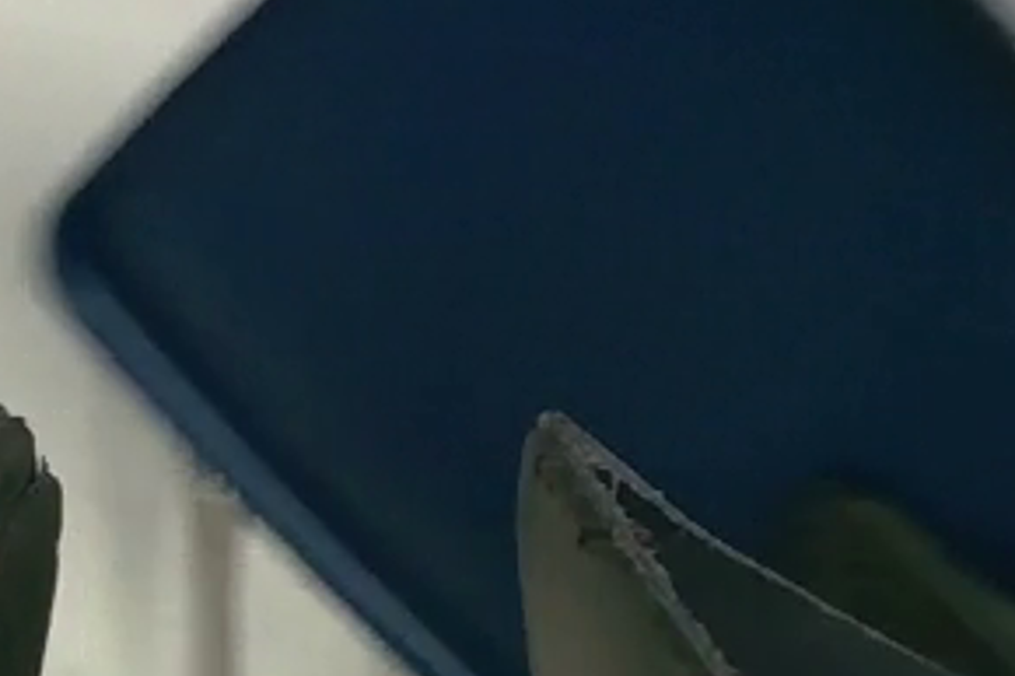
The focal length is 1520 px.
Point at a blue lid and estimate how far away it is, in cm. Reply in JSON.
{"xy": [624, 159], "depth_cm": 27.4}
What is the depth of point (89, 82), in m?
0.455
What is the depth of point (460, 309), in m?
0.293
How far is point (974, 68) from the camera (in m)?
0.247
